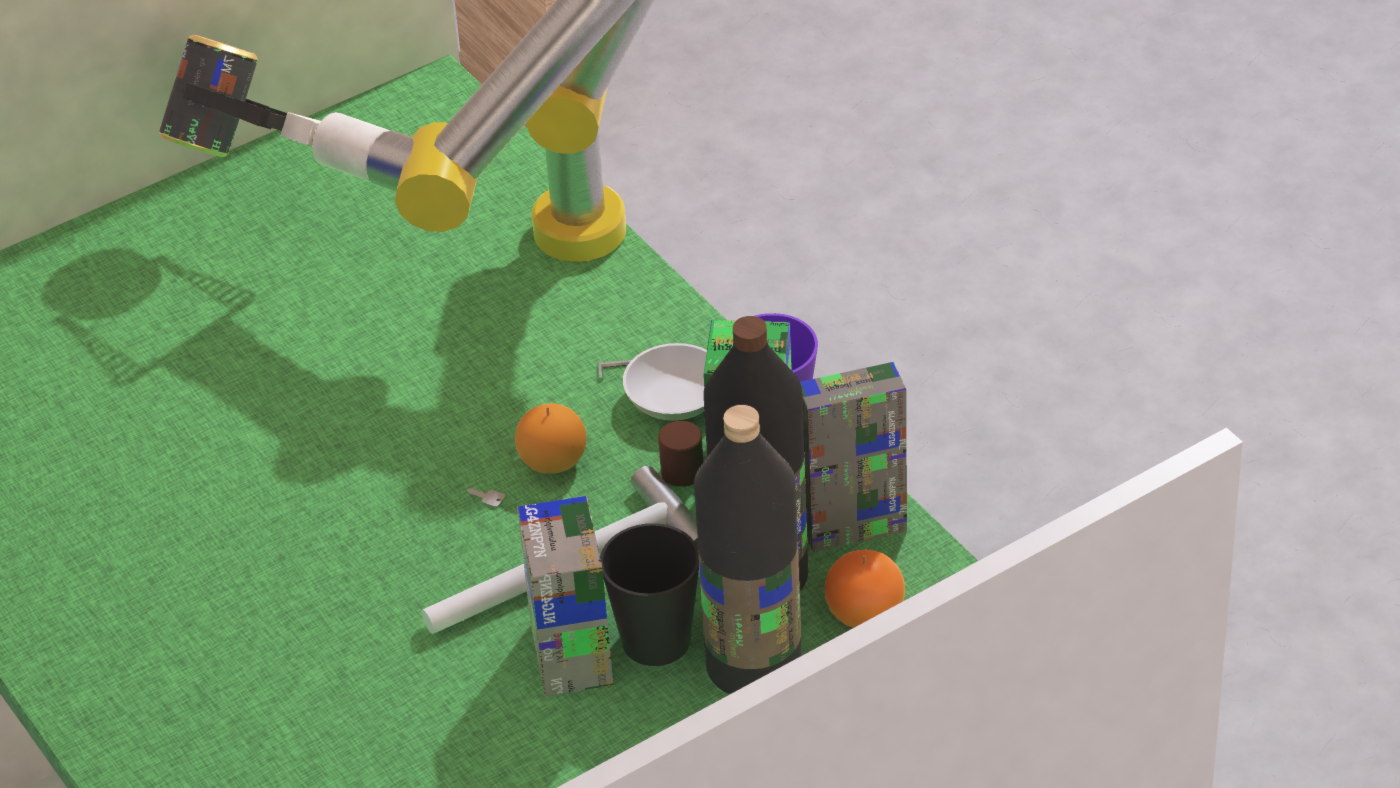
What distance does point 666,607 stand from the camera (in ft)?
10.123

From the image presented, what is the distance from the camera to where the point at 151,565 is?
327.4cm

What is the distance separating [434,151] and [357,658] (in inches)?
20.09

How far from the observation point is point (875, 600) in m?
3.128

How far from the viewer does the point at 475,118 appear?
3332 mm

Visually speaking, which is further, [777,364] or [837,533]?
[837,533]

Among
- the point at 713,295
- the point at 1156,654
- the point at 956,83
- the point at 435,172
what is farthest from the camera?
the point at 956,83

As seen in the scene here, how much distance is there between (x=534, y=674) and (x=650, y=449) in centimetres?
30.7

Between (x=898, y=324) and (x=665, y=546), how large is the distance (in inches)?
60.56

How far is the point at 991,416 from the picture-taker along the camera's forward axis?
449.6 cm

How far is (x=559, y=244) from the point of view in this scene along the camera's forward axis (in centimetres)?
354.8

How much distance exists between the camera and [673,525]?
325.3cm

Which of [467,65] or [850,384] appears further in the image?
[467,65]

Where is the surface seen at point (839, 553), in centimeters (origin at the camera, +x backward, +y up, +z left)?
(-324.5, -15.0, -13.1)

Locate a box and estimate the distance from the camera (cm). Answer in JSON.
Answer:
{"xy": [855, 456], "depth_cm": 317.5}

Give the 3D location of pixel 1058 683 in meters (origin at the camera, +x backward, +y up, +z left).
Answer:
(-2.802, -0.235, -0.291)

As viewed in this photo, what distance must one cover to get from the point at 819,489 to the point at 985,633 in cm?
51.6

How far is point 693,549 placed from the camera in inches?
122.51
